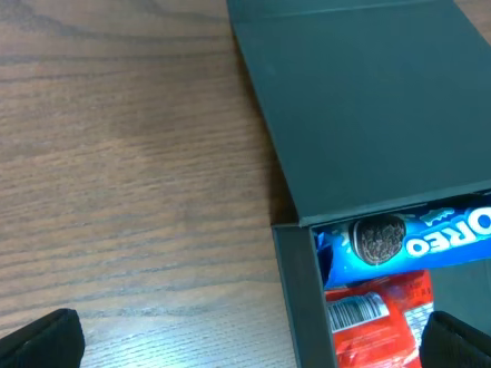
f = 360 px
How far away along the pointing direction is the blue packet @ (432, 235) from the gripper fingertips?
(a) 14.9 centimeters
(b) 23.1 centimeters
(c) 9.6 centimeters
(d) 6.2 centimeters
a
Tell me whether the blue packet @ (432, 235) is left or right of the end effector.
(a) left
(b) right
b
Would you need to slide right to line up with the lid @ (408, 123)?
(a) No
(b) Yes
b
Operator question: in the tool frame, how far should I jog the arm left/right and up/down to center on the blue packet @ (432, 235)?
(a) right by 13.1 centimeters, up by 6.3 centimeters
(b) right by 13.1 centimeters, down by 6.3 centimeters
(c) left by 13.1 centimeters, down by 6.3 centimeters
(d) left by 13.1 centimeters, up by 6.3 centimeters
b
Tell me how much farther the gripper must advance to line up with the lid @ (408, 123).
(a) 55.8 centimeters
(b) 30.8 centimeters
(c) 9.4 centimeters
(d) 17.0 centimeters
d
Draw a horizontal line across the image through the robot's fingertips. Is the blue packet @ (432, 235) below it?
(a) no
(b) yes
a
